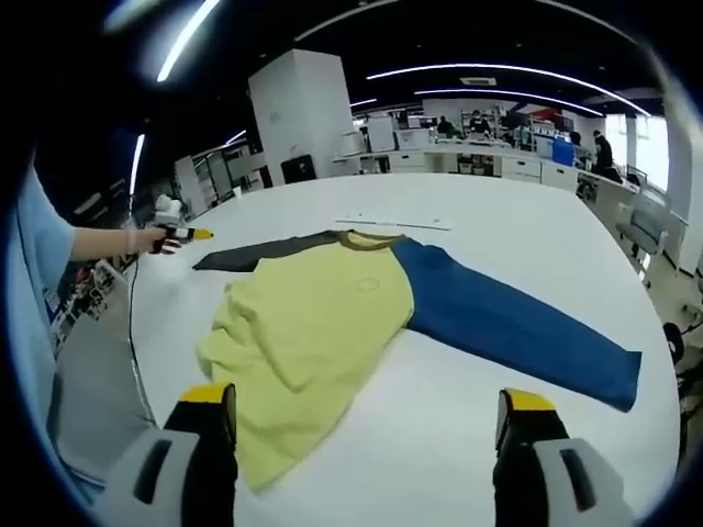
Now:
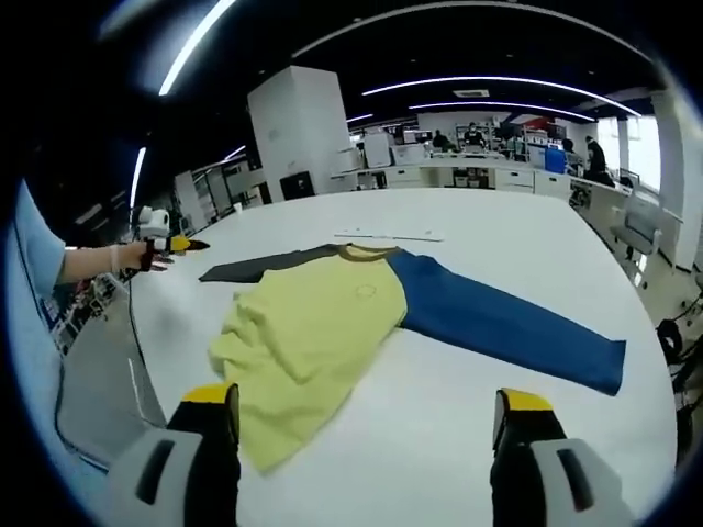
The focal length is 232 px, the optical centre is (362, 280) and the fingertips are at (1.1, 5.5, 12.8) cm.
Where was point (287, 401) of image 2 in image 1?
[278, 414]
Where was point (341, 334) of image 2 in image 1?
[340, 334]
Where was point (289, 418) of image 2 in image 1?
[280, 434]
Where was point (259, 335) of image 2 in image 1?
[251, 333]
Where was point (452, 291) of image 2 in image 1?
[461, 286]
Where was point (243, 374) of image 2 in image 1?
[233, 378]
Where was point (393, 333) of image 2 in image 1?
[398, 334]
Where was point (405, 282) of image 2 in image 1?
[412, 275]
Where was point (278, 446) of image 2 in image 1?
[271, 461]
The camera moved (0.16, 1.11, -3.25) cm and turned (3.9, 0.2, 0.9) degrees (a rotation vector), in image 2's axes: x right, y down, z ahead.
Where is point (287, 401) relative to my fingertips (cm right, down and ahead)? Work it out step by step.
Match in image 1: (278, 414)
Lens distortion: too large to triangulate
Estimated depth ~ 20.5 cm
Right of the camera ~ -7.7 cm
Down from the camera ~ 12.3 cm
Offset = (right, down, depth) - fingertips = (-7.7, 12.3, 20.5) - (1.1, 5.5, 12.8) = (-8.8, 6.8, 7.7) cm
Between the fingers? no
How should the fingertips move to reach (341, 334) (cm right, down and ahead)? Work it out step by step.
Match in image 1: (340, 334)
Lens distortion: small
Corrected for the turn = (340, 334) rotated by (-3.9, -0.2, -0.9) degrees = (340, 351)
Shift in y = 351 - 334 = 17 px
Pixels from centre = 351 - 280 = 71 px
Depth = (focal length * move down - pixels from centre * move ahead) / shift = (232 * 1.11 - 71 * (-3.25)) / 17 = (257.52 - (-230.75)) / 17 = 488.27 / 17 = 28.7 cm
Right of the camera ~ -2.8 cm
Down from the camera ~ 6.8 cm
Offset = (right, down, depth) - fingertips = (-2.8, 6.8, 28.7) - (1.1, 5.5, 12.8) = (-3.9, 1.3, 15.9) cm
Between the fingers? no
